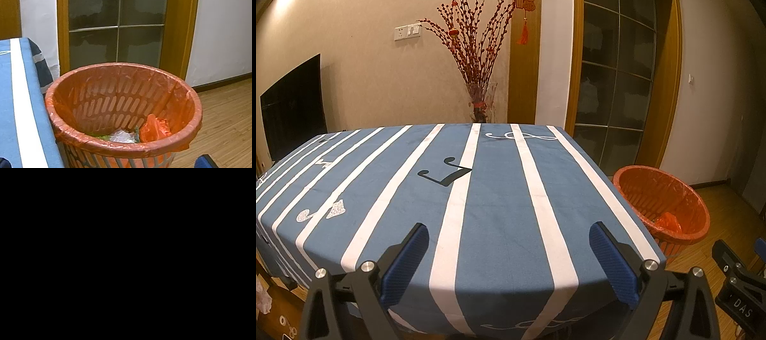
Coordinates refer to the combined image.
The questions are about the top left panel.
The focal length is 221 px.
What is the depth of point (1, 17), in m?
0.991
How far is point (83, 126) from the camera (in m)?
0.525
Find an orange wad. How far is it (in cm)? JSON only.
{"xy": [153, 130], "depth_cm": 42.8}
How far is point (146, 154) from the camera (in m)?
0.279
